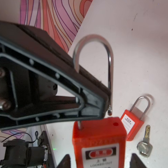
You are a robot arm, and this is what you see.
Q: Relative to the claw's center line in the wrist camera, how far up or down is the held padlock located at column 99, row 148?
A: 1.6 centimeters up.
